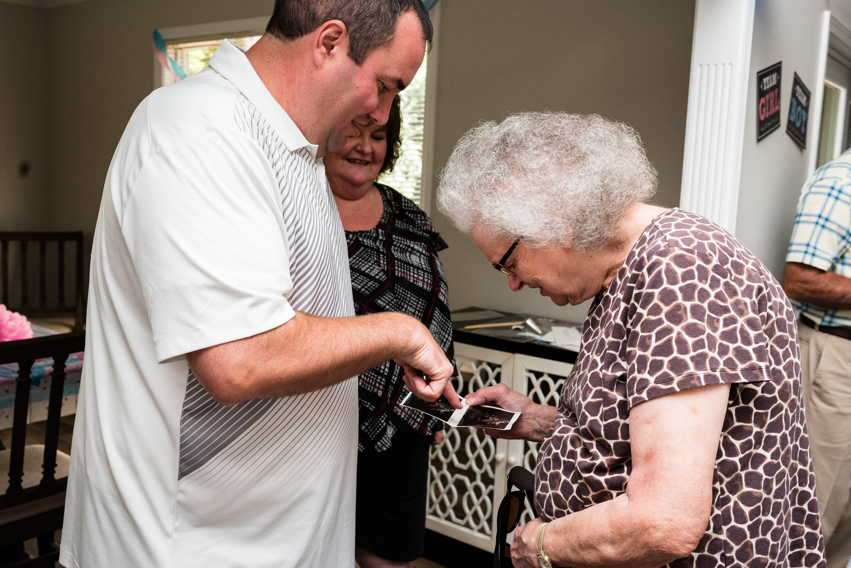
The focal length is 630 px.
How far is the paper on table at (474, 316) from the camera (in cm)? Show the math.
Opposite edges: (450, 318), (502, 313)
True size ≈ 26.4 cm
Size in the image = √((502 − 450)² + (318 − 313)²) = 52 px
Distance from the camera = focal length × true size ÷ size in the image = 630 × 26.4 ÷ 52 = 319.8 cm
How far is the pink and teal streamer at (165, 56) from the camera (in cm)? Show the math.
Opposite edges: (153, 30), (185, 78)
True size ≈ 43.5 cm
Size in the image = √((185 − 153)² + (78 − 30)²) = 58 px
Distance from the camera = focal length × true size ÷ size in the image = 630 × 43.5 ÷ 58 = 472.5 cm
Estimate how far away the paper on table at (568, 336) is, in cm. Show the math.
Opposite edges: (553, 336), (581, 336)
True size ≈ 12.2 cm
Size in the image = 581 − 553 = 28 px
Distance from the camera = focal length × true size ÷ size in the image = 630 × 12.2 ÷ 28 = 274.5 cm
